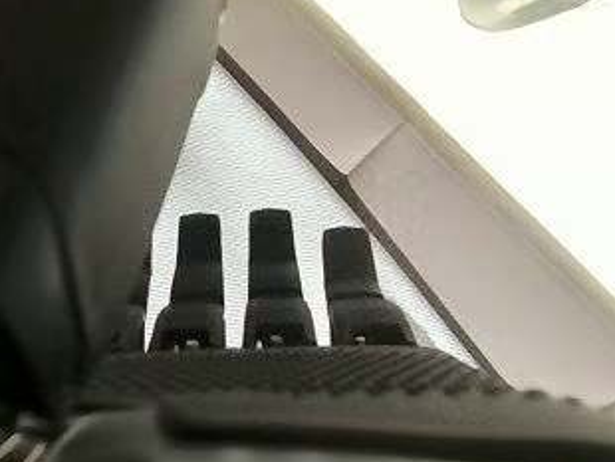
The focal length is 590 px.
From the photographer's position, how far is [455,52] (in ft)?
1.910

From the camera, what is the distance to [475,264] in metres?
0.506

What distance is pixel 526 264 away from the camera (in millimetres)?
505

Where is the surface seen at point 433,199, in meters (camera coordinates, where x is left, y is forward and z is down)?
(-0.095, 0.493, -0.026)

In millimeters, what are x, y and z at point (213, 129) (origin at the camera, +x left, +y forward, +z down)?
(69, 435, -76)

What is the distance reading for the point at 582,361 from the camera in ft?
1.683

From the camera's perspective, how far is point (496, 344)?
514mm

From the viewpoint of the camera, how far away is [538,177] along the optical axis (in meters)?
0.588

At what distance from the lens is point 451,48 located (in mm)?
584

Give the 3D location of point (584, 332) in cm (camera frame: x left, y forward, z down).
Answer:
(-20.4, 50.9, 7.5)

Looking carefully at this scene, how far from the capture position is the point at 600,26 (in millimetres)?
542

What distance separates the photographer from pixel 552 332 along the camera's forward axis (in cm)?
51.1
